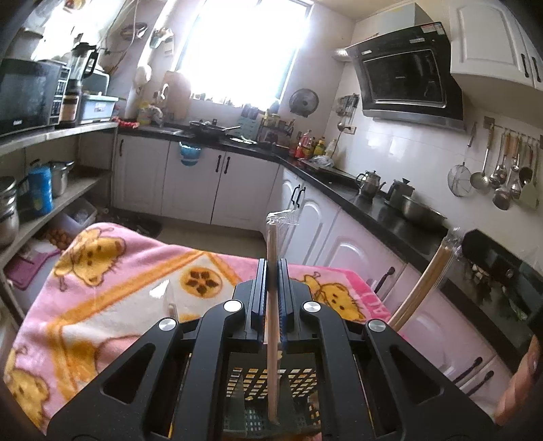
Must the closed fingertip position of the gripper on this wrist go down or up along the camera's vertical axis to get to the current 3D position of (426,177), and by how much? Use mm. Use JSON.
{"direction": "up", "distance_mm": 255}

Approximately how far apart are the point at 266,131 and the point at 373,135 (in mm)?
961

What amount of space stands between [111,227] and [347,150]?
1.758m

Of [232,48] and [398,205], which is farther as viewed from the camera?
[232,48]

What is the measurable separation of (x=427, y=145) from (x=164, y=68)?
7.205ft

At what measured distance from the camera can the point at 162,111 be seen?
1.458 m

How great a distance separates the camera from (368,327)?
6.4 centimetres

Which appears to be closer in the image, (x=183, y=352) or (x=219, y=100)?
(x=183, y=352)

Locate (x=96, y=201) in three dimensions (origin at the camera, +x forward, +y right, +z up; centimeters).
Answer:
(112.9, -127.1, 10.7)

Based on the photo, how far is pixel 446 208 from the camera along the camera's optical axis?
79.0cm

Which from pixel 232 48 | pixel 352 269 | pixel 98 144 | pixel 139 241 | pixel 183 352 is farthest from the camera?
pixel 232 48

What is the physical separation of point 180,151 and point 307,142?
3.448ft

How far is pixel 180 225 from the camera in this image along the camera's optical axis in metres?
1.561

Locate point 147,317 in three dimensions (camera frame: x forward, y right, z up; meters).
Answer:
(0.279, -0.208, -0.171)

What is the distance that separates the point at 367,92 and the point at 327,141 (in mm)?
733

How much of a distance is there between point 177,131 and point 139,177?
1.504 feet

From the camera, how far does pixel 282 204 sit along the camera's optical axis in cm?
142.0

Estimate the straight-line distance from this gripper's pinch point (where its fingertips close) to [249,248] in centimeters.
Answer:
148.6

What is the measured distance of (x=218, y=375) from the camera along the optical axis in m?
0.045

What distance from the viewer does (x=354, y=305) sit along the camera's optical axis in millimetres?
469

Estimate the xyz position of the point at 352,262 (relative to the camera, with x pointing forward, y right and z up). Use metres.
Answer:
(0.715, 0.298, -0.170)

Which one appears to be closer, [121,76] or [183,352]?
[183,352]

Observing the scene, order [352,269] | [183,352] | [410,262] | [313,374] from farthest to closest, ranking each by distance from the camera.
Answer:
1. [352,269]
2. [410,262]
3. [313,374]
4. [183,352]

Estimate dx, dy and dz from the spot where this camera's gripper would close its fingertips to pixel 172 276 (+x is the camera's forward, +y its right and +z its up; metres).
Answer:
(0.260, -0.206, -0.090)

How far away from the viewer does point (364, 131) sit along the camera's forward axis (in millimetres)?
1486

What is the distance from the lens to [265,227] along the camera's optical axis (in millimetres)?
1699

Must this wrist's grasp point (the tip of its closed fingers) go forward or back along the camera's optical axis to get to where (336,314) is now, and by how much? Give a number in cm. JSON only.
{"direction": "back", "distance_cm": 5.7}
